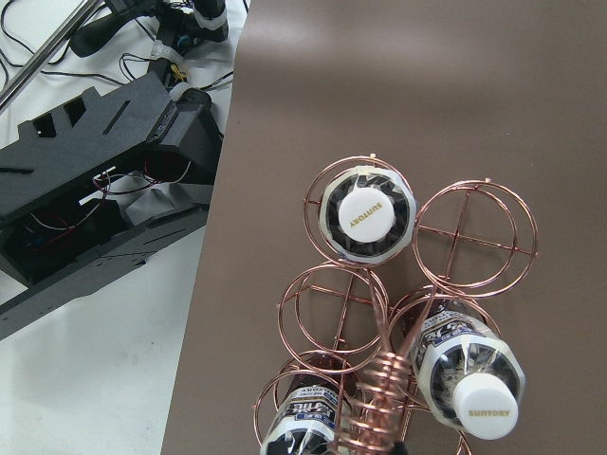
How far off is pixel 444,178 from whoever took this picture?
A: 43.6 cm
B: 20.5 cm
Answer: A
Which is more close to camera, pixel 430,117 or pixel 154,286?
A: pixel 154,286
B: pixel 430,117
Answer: B
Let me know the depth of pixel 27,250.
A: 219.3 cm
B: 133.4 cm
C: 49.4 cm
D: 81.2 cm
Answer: C
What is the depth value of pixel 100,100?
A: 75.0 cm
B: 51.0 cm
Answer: B
